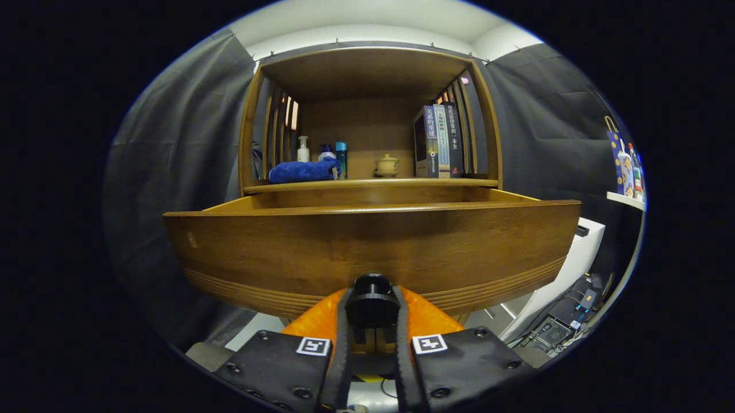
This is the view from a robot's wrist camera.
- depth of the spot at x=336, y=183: 0.358 metres.
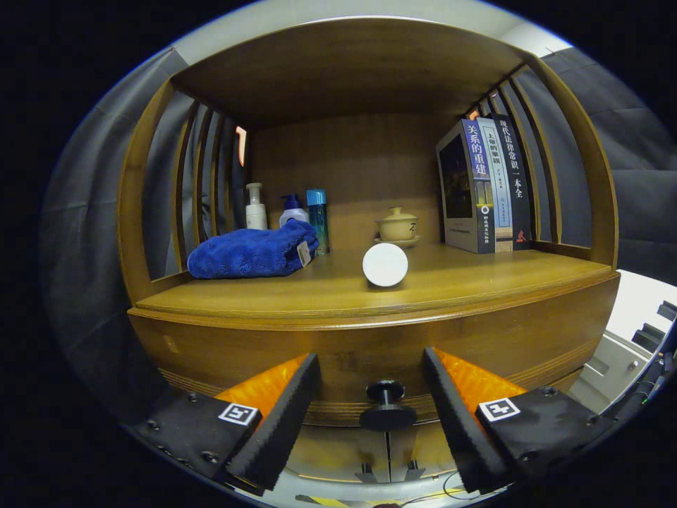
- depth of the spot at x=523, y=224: 0.266 metres.
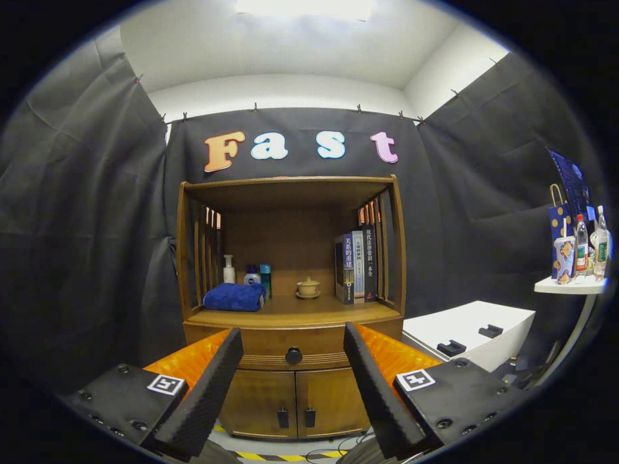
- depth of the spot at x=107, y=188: 0.790 metres.
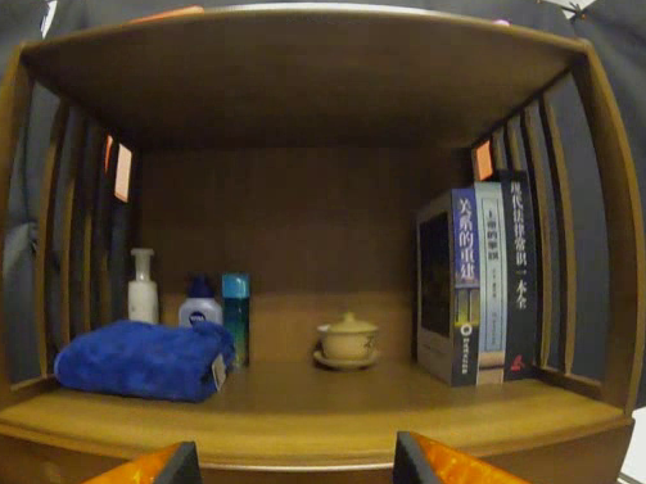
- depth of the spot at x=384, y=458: 0.277 metres.
